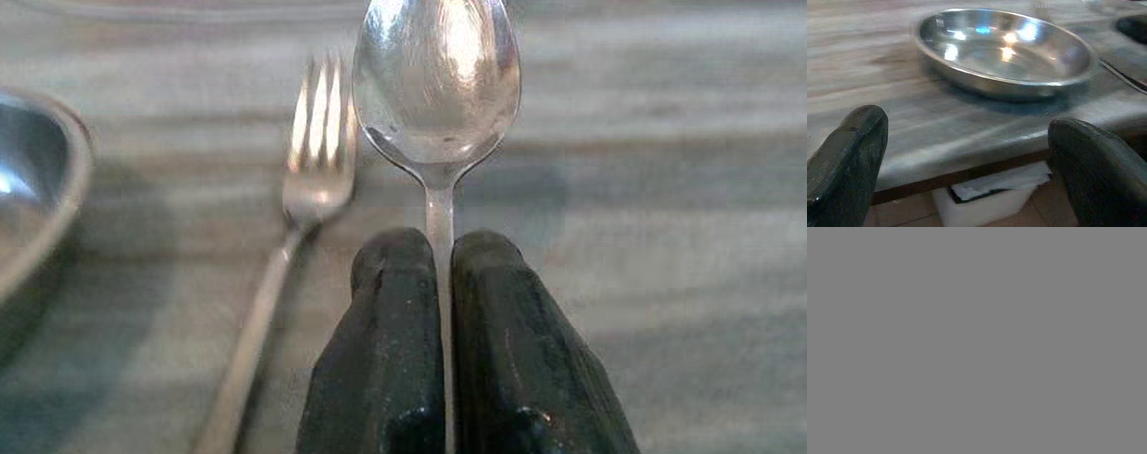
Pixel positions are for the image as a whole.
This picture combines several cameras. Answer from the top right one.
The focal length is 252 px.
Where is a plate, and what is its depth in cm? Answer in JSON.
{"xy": [1005, 45], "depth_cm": 26.3}
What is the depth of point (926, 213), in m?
0.883
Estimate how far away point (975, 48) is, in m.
0.252
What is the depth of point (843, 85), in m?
0.189
